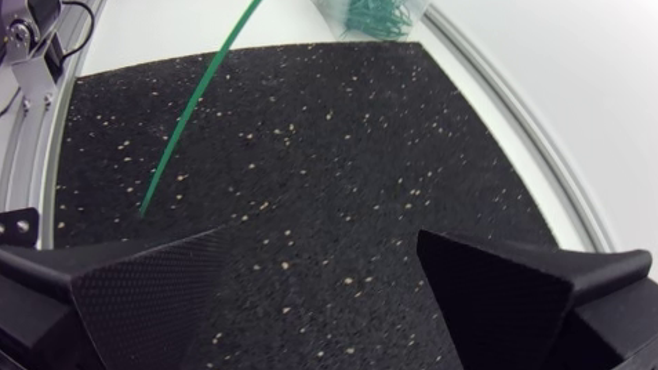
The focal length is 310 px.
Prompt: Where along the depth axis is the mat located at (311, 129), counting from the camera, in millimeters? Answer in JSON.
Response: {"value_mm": 364}

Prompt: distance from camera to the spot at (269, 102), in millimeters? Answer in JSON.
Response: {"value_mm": 371}

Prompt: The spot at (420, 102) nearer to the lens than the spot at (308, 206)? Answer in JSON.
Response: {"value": false}

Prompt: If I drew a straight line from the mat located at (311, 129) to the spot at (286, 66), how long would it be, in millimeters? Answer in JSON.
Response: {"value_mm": 115}

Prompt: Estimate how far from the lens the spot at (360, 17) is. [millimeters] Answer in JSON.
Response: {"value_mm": 454}

